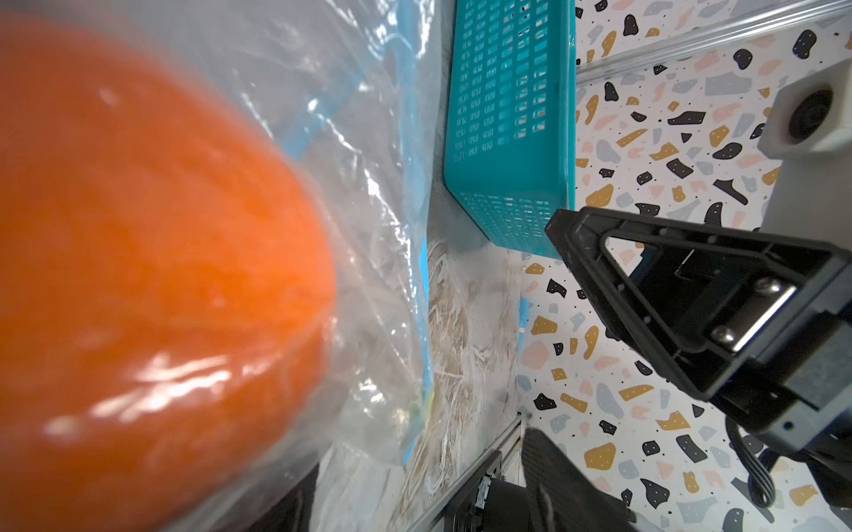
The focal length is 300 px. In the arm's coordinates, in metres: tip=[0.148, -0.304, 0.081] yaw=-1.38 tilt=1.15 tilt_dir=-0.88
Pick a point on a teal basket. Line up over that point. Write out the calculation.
Teal basket: pixel (510, 113)
Where the gripper would land: (277, 404)
Gap right in the picture ≈ 0.152 m
Gap up in the picture ≈ 0.165 m
Picture right, in the arm's axes = (cos(yaw), sin(yaw)) = (cos(-1.38), sin(-1.38)) = (0.190, -0.982)
Picture up, in the arm's axes = (-sin(yaw), cos(yaw)) = (0.982, 0.190)
Move = gap right × picture right + gap up × picture up = 0.152 × (0.190, -0.982) + 0.165 × (0.982, 0.190) = (0.191, -0.118) m
Goal = tip + move = (0.148, -0.304) + (0.191, -0.118) = (0.339, -0.422) m
Length of the move = √(0.191² + (-0.118)²) = 0.225 m
Lined up before the move (within 0.02 m)? 0.225 ≥ 0.02, so no
